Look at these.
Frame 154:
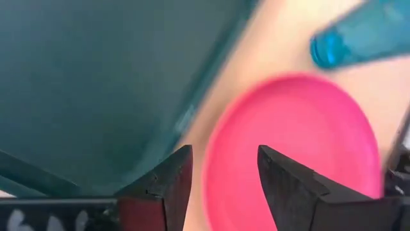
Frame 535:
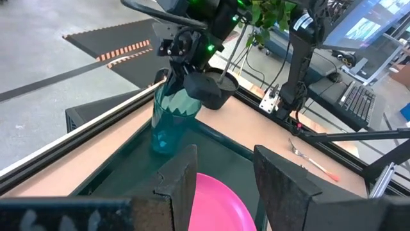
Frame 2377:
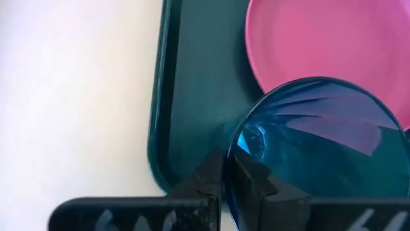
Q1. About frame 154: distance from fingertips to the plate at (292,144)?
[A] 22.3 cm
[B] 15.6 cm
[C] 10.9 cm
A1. A

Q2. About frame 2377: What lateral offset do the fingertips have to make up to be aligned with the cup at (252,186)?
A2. 0.5 cm right.

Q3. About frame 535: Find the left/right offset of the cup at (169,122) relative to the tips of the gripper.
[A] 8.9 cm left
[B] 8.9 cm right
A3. A

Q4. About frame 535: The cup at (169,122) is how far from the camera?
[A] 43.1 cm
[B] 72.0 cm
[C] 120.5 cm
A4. A

